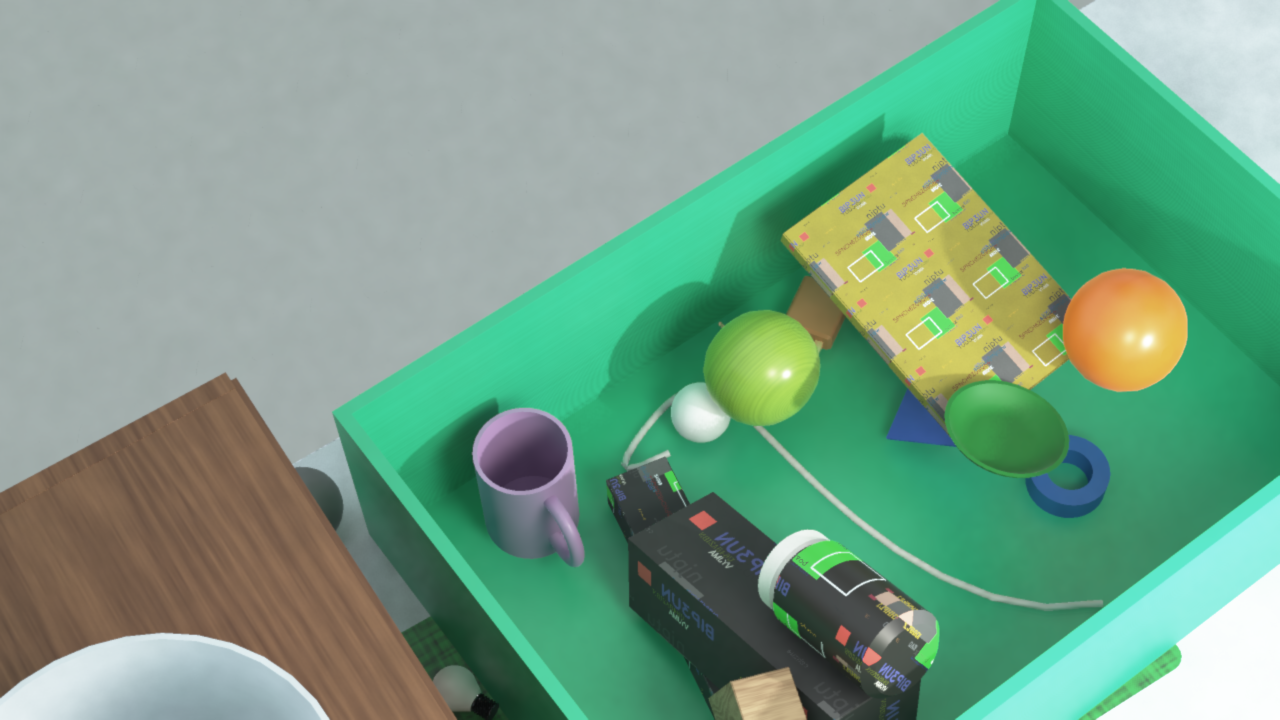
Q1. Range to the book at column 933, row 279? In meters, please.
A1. 1.36

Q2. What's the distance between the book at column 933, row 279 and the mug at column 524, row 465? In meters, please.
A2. 0.31

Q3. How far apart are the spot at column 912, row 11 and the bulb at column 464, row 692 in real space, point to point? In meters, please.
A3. 1.71

